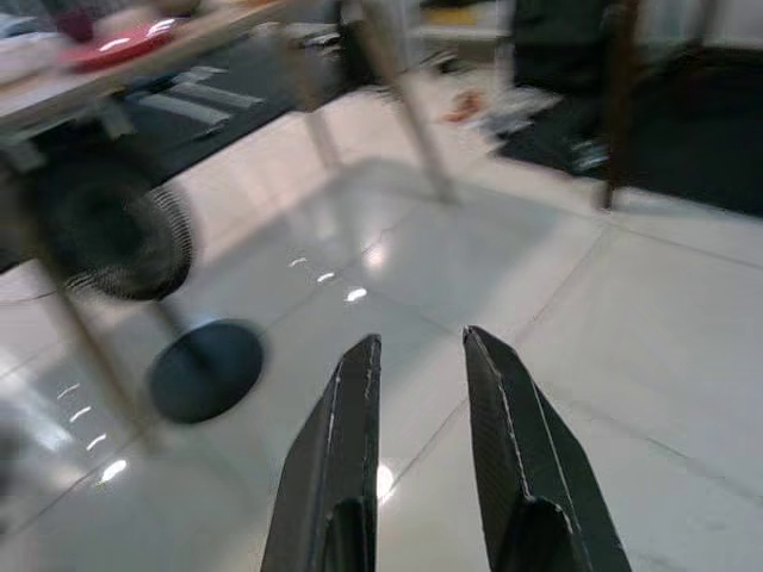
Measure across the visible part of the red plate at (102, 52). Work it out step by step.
True size: about 19.4 cm
Endpoints: (63, 64), (173, 31)
Size in the image = sqrt((173 - 63)^2 + (64 - 31)^2) = 115 px
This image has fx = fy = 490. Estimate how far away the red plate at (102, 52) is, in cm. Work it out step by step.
Depth = focal length * true size / size in the image = 490 * 19.4 / 115 = 82.7 cm
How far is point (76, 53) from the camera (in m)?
0.845
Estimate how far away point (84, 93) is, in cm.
75.1
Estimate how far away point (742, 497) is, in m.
0.761
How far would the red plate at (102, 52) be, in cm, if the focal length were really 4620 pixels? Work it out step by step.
Depth = focal length * true size / size in the image = 4620 * 19.4 / 115 = 779.4 cm
